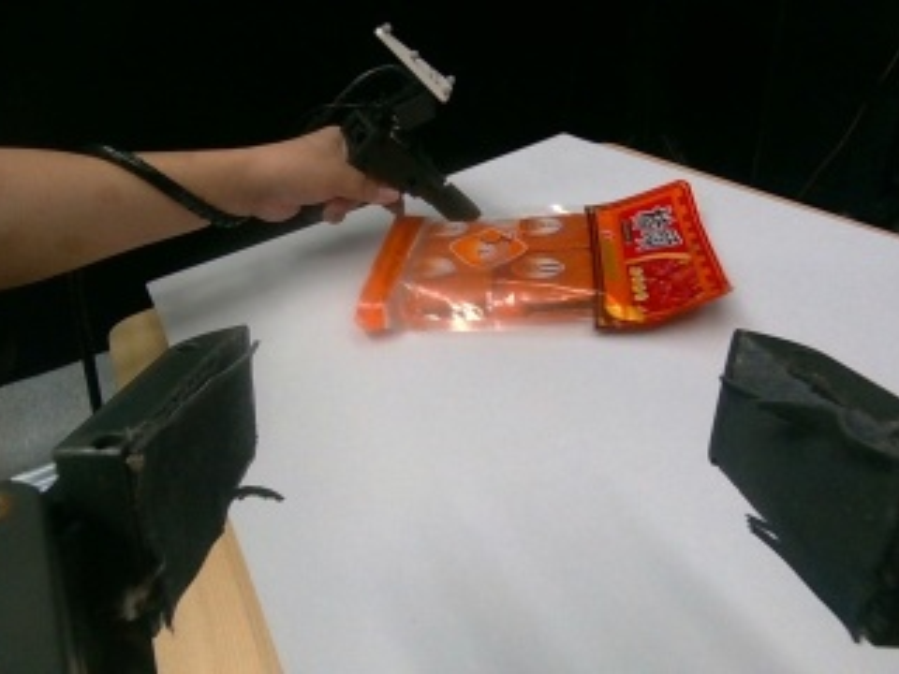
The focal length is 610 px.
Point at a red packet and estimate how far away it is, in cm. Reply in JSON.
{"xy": [658, 268], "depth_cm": 42.9}
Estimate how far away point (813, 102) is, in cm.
135.8
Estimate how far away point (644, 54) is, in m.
1.454
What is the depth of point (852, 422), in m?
0.070
